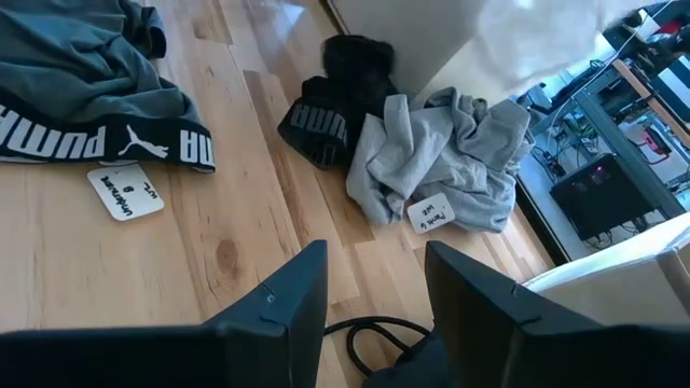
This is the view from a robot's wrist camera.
How much do the fingers need to go left or right to get in line with the PUMA garment seen at (92, 108) in mm?
Answer:
Left by 203 mm.
I need the approach-axis distance from the fingertips to the black garment seen at (319, 128). Give it in mm.
Answer:
About 271 mm.
In which lateral direction, left or right, does the handwritten paper tag seen at (429, 213) sit relative to the gripper?
Answer:
Right.
Gripper needs to go left or right to reach the black garment seen at (319, 128)?
Answer:
Left.
Quick one: depth of the PUMA garment seen at (92, 108) in mm?
Answer:
About 257 mm.
